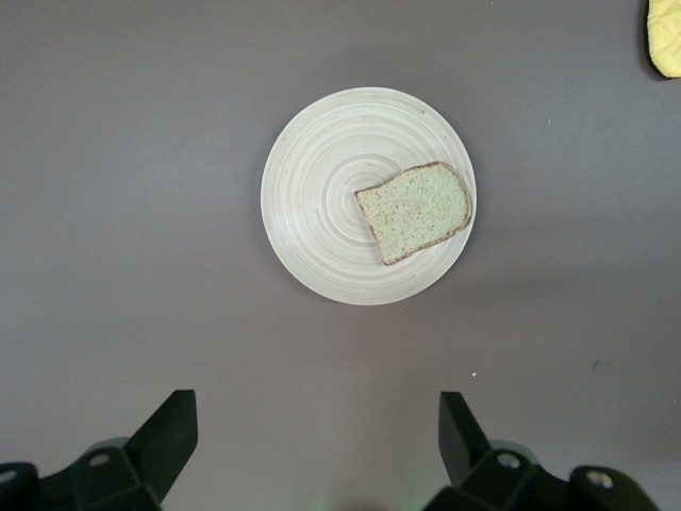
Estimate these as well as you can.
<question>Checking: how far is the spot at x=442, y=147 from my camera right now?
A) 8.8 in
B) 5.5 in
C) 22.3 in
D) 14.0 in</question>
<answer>C)</answer>
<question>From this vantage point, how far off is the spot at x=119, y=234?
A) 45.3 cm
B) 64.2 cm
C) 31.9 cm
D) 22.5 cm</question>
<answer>B)</answer>
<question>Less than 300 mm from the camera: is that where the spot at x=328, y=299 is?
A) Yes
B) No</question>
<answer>B)</answer>
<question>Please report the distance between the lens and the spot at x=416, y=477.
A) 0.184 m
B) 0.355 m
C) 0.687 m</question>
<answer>C)</answer>
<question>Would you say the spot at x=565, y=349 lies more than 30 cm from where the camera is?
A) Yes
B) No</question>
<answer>A)</answer>
